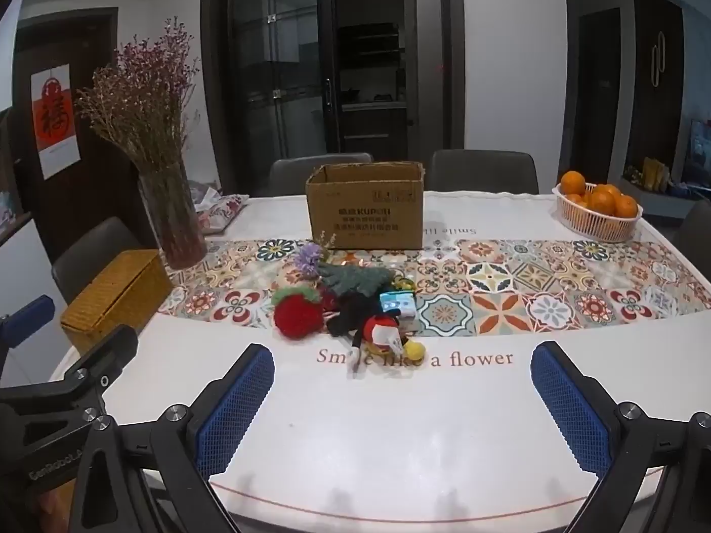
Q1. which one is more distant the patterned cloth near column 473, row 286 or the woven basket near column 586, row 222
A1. the woven basket

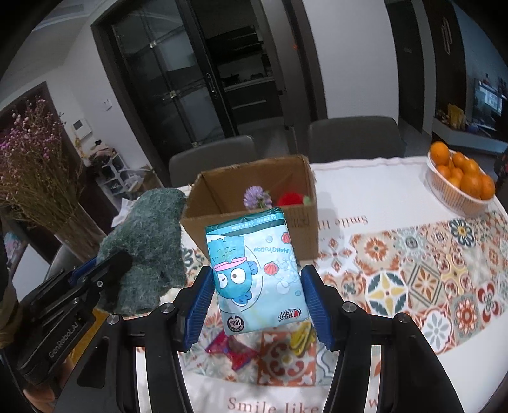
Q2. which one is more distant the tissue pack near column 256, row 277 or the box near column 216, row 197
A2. the box

